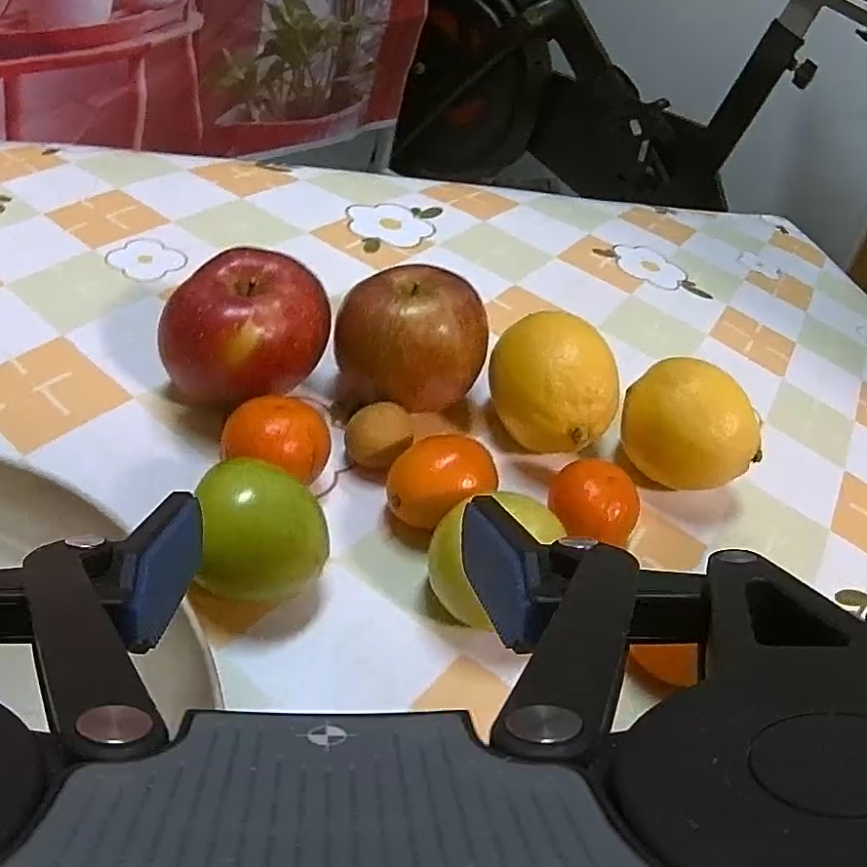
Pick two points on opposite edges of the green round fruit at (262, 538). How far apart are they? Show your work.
Actual size ≈ 4.4 cm
Edge pixels: (262, 461), (262, 602)
Size in pixels = 602 - 461 = 141 px
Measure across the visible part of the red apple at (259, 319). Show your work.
Actual size ≈ 6.8 cm
Edge pixels: (159, 347), (328, 301)
Size in pixels = √((328 - 159)² + (347 - 301)²) = 175 px
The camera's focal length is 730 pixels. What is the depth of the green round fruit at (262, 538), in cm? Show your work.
Depth = focal length · actual size / size in pixels = 730 · 4.4 / 141 = 22.8 cm
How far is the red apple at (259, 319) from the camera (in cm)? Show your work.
Depth = focal length · actual size / size in pixels = 730 · 6.8 / 175 = 28.4 cm
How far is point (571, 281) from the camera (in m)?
0.429
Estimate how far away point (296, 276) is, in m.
0.286
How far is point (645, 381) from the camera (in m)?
0.288
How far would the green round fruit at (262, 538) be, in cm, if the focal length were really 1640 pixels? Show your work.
Depth = focal length · actual size / size in pixels = 1640 · 4.4 / 141 = 51.2 cm
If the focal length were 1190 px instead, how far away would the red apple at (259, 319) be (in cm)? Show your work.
Depth = focal length · actual size / size in pixels = 1190 · 6.8 / 175 = 46.2 cm
